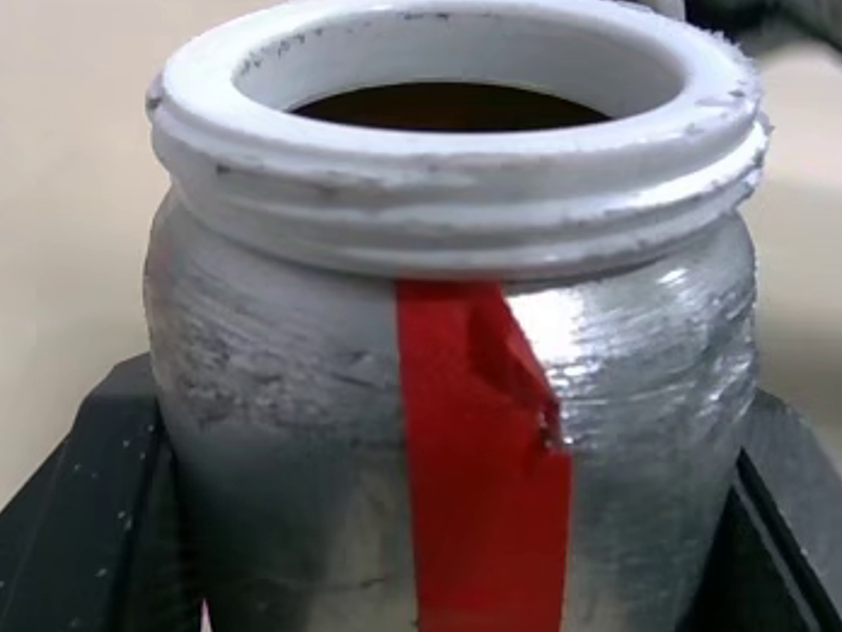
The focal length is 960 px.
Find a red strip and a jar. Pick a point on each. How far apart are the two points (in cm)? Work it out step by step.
Red strip: pixel (482, 446), depth ≈ 5.8 cm
Jar: pixel (456, 349), depth ≈ 5.7 cm
Offset in the image plane ≈ 0.6 cm
Depth offset = 5.8 - 5.7 = 0.1 cm
Distance = sqrt(offset in the image plane^2 + depth offset^2) = sqrt(0.6^2 + 0.1^2) = 0.6 cm
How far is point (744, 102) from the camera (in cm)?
6.1
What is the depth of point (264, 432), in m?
0.062
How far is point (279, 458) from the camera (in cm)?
6.2
